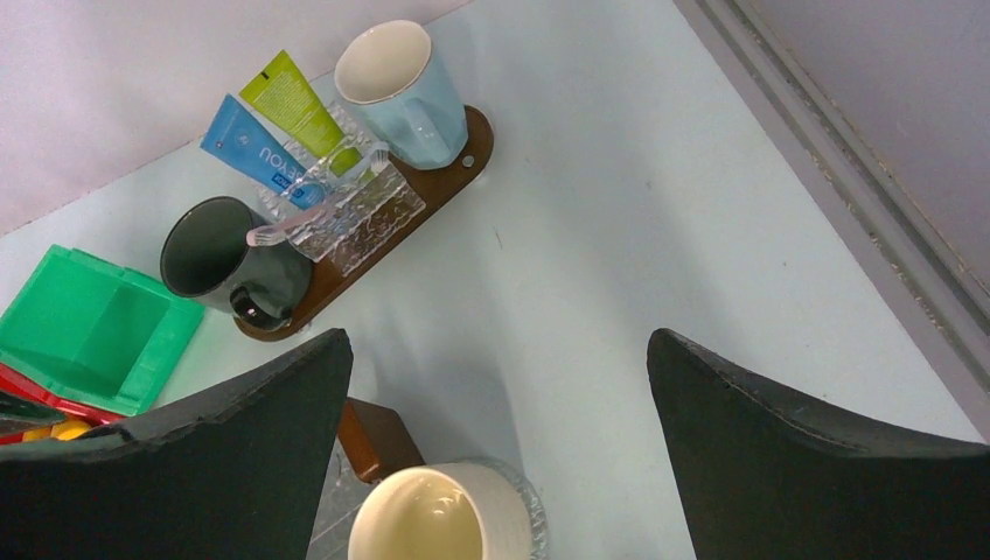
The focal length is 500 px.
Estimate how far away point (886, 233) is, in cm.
36.9
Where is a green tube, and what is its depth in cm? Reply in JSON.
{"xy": [279, 93], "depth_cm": 36.8}
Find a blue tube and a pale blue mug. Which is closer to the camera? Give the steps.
Blue tube: at (238, 140), depth ≈ 36.5 cm
Pale blue mug: at (376, 84), depth ≈ 41.0 cm
Comparison: 36.5 < 41.0
Closer to the camera: blue tube
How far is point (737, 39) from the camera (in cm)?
46.4
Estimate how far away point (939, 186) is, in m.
0.358
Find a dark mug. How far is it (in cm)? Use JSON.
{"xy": [249, 280], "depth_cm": 39.1}
